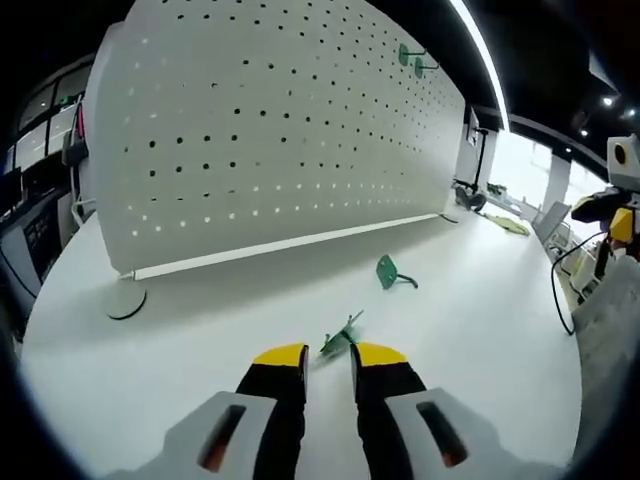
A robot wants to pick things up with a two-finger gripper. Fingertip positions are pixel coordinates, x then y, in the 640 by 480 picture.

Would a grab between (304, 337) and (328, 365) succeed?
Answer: No

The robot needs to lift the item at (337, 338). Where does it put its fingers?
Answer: [[322, 330], [345, 356]]

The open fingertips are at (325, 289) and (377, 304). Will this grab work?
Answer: No

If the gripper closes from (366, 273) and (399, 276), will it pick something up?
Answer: Yes

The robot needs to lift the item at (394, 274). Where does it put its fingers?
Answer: [[359, 275], [405, 274]]

